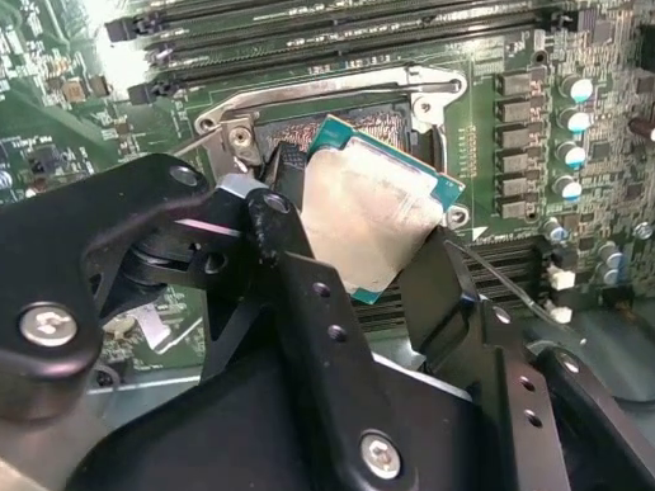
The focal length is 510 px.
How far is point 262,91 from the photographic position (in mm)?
185

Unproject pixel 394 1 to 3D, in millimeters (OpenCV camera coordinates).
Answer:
(23, -83, 170)

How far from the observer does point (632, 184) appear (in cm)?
20.9

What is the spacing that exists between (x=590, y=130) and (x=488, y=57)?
0.175ft

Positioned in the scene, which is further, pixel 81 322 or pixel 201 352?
pixel 201 352

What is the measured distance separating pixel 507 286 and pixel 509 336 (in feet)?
0.372

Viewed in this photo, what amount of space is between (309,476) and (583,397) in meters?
0.067

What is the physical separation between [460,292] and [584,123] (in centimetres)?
10.5

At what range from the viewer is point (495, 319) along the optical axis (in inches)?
4.65

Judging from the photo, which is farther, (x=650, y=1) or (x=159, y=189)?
(x=650, y=1)

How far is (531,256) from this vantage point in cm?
22.3

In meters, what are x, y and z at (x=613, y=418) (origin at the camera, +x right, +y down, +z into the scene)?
(0.056, 0.034, 0.098)

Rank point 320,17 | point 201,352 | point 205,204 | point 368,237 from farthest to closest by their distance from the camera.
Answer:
point 201,352
point 320,17
point 368,237
point 205,204

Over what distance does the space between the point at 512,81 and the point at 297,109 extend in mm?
79

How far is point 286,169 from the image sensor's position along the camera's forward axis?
131 mm

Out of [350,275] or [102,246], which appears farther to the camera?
[350,275]

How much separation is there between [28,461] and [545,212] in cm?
20.8

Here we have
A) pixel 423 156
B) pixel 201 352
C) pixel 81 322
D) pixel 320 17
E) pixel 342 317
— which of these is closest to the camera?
pixel 81 322

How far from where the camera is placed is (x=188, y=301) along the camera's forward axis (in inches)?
9.23

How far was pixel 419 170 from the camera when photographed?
14.0 centimetres

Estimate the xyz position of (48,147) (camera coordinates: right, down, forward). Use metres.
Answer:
(-0.109, -0.038, 0.195)

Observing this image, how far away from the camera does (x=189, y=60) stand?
0.178 m

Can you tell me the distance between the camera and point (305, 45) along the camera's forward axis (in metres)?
0.177
